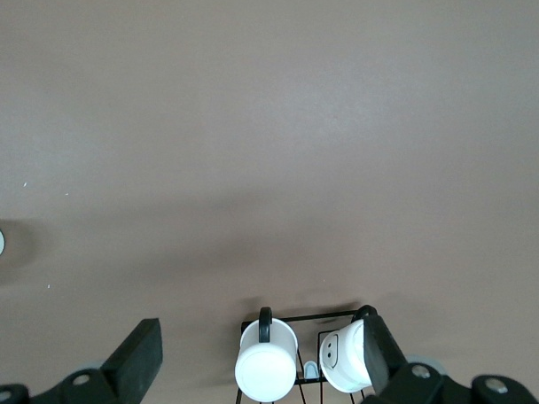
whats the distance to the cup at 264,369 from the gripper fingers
14.4in.

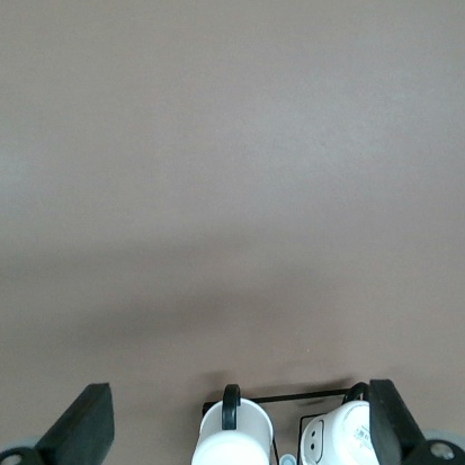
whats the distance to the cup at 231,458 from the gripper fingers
14.5in.

